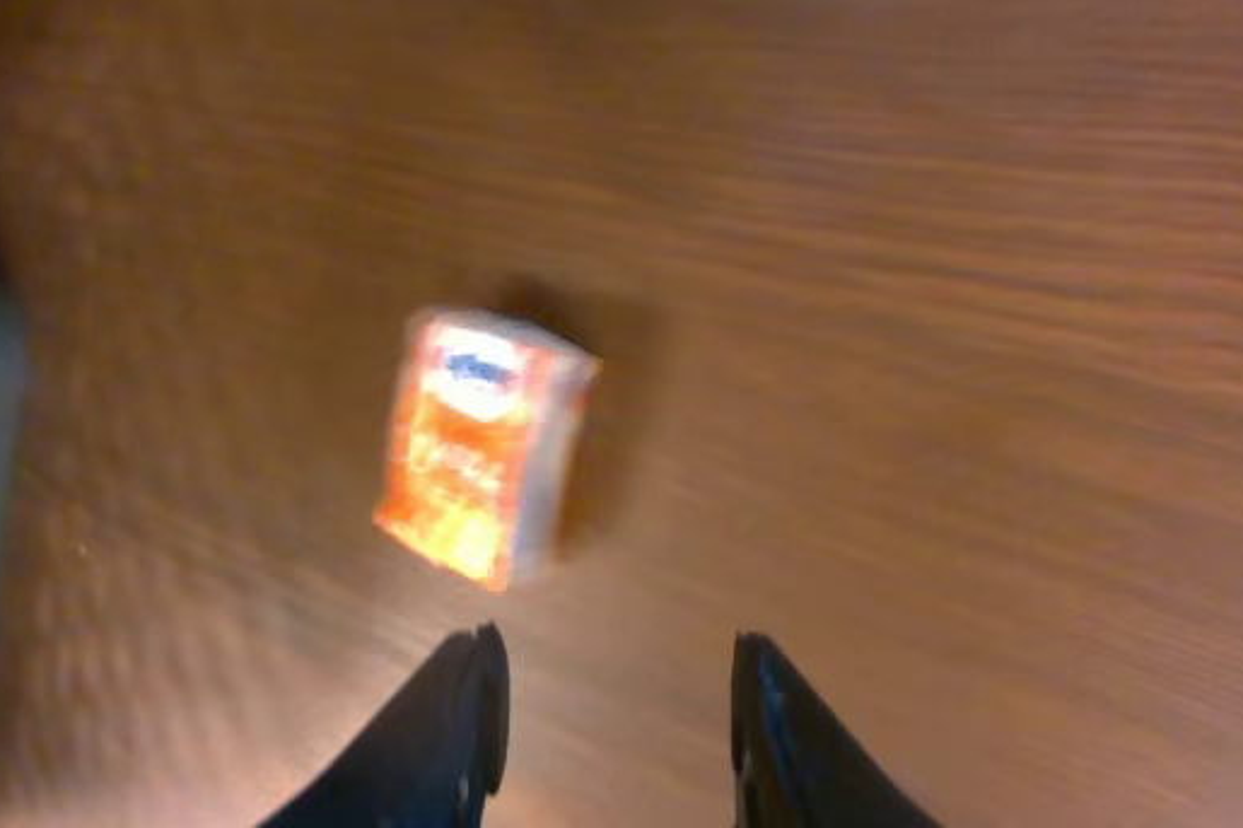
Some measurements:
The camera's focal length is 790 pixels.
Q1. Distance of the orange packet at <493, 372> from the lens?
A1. 22.7 centimetres

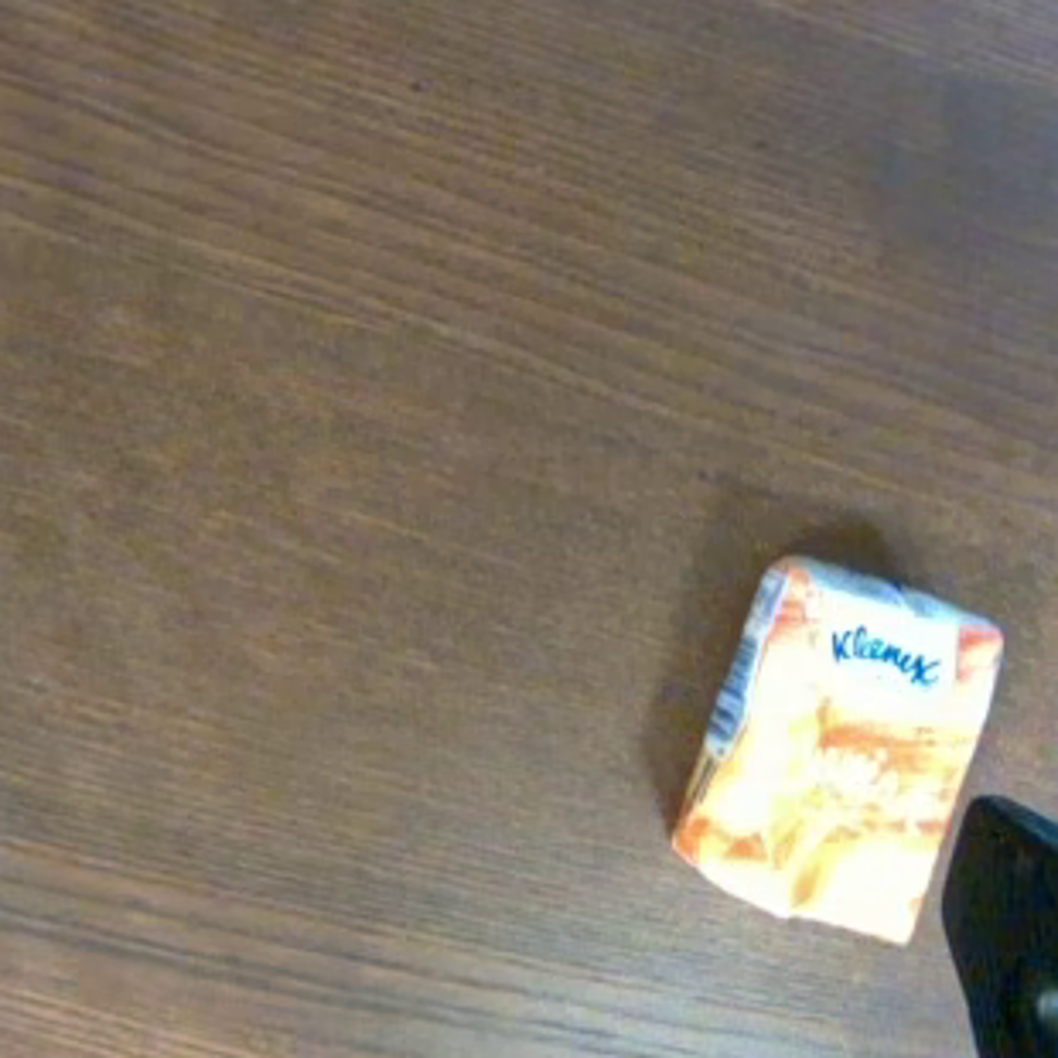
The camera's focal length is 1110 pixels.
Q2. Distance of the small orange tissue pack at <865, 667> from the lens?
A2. 24.6 centimetres

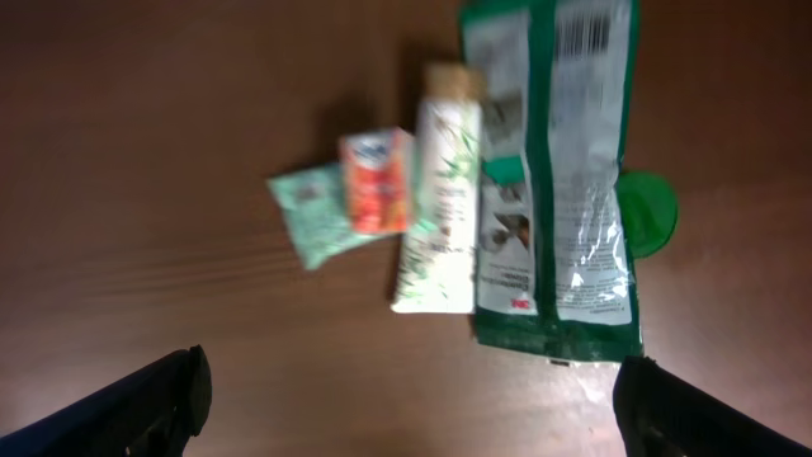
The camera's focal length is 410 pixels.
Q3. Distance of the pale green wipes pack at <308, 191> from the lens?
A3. 33.3 centimetres

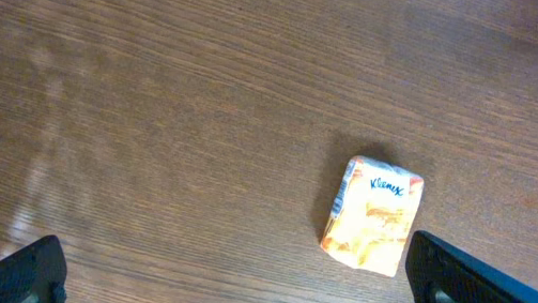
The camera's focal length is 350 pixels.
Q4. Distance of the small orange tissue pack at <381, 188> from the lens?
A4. 24.7 centimetres

